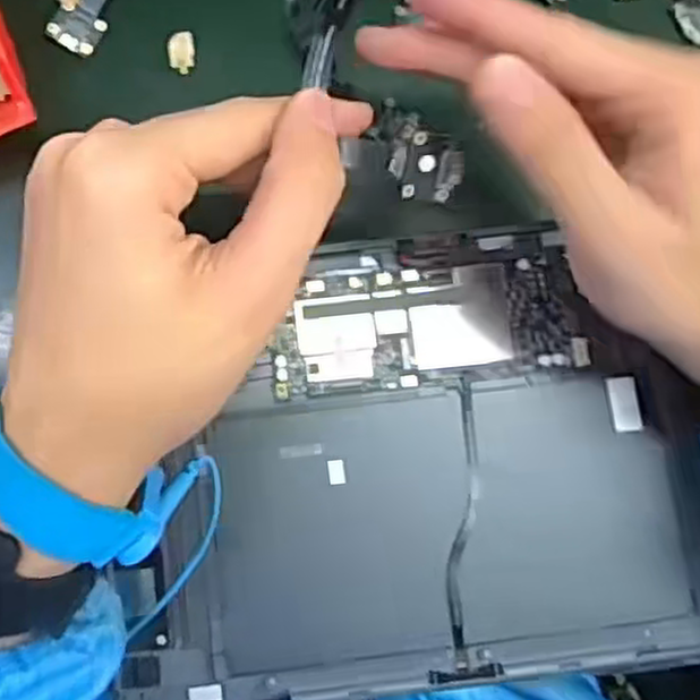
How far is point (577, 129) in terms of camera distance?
0.780 feet

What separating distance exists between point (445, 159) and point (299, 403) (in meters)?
0.120

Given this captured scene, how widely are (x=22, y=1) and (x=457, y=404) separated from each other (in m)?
0.254

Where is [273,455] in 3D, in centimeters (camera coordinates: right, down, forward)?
(-3.1, 3.9, 33.6)

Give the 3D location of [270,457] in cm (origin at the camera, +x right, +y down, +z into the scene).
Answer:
(-3.2, 4.0, 33.6)

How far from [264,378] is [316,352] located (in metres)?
0.023

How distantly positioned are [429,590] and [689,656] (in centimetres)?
9.8

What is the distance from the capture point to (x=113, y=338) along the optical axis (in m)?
0.215

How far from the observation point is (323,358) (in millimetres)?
337

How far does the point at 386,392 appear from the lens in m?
0.340

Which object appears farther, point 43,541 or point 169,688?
point 169,688

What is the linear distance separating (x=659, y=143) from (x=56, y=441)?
0.191 meters

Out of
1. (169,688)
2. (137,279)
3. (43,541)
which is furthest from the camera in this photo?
(169,688)

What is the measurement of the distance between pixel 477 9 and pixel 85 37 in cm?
19.1

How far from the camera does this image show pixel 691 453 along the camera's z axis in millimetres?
348

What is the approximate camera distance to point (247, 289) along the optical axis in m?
0.226

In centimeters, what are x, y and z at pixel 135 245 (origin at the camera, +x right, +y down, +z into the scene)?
(-5.5, -2.7, 20.8)

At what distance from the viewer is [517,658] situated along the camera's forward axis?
1.120 feet

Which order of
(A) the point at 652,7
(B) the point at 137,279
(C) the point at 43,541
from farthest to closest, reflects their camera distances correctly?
(A) the point at 652,7, (C) the point at 43,541, (B) the point at 137,279

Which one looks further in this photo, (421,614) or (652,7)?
(652,7)

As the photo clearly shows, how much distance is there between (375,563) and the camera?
0.341m

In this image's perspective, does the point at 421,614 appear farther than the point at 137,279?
Yes

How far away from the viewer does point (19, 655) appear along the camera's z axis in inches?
9.66
